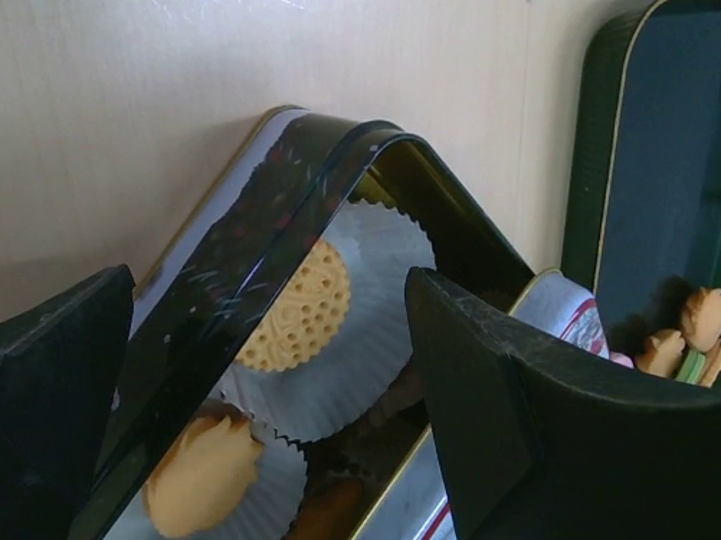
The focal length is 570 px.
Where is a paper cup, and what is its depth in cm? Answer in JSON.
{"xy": [310, 401], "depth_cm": 19.2}
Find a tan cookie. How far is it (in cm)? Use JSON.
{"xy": [307, 314], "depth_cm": 18.5}
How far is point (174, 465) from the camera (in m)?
0.17
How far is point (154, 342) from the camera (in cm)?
14.5
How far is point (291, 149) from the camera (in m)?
0.15
